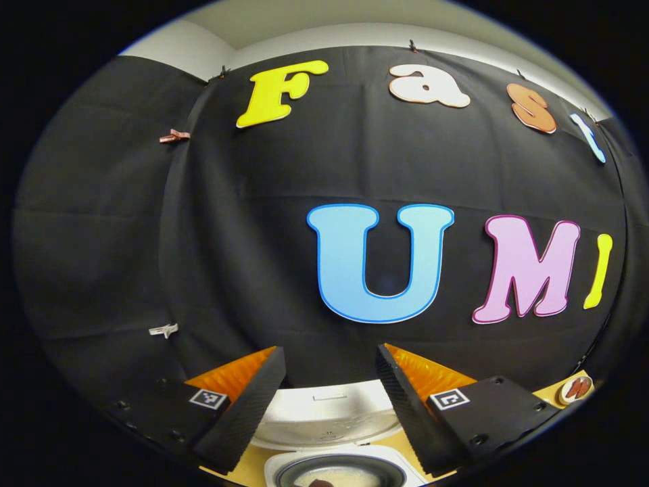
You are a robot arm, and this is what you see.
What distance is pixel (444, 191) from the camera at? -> Looks like 42.5 centimeters.
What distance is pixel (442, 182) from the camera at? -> Looks like 42.4 centimeters.
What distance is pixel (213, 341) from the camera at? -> Looks like 56.3 centimeters.
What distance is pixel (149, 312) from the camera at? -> Looks like 48.9 centimeters.
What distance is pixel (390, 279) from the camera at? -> Looks like 47.1 centimeters.
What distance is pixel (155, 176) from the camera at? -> Looks like 50.6 centimeters.
